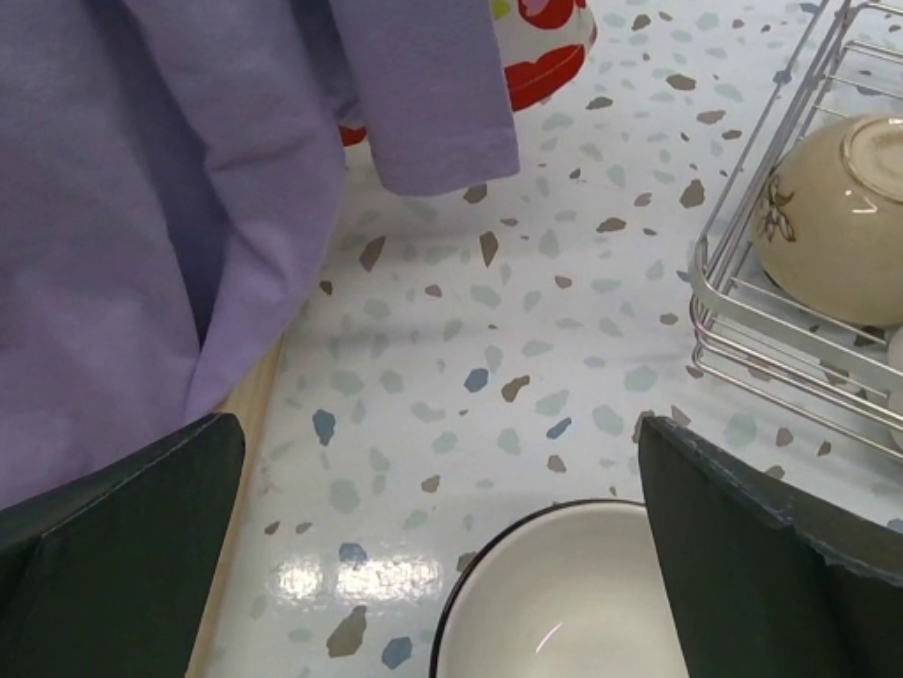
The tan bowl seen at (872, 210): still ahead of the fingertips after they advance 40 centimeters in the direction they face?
No.
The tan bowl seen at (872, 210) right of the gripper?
Yes.
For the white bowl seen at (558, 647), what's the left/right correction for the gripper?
0.039 meters to the right to line up with the white bowl seen at (558, 647).
